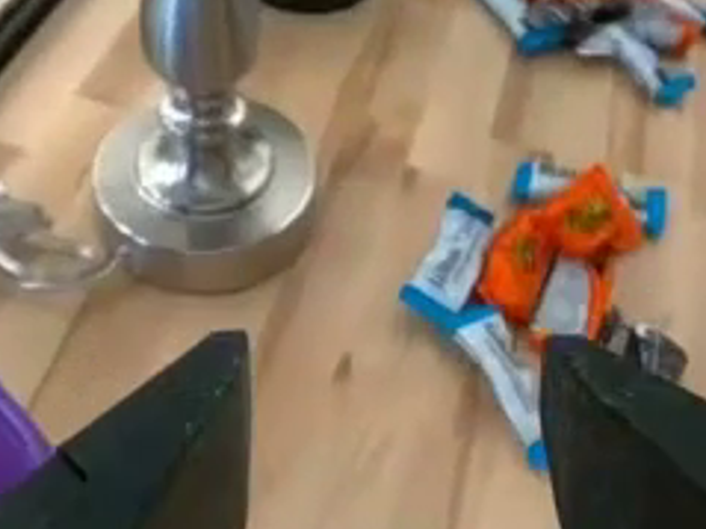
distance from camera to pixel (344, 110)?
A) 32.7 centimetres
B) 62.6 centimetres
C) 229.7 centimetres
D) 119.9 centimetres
B
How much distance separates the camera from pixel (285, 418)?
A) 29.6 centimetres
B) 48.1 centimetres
B
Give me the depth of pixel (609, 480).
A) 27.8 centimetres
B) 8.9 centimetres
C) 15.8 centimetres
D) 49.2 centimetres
B
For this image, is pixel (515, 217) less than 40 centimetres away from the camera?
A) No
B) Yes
A
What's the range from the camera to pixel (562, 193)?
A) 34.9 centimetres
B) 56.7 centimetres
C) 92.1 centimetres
B
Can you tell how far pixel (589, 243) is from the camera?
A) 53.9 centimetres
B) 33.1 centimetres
A
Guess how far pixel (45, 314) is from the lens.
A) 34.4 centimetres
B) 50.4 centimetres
B
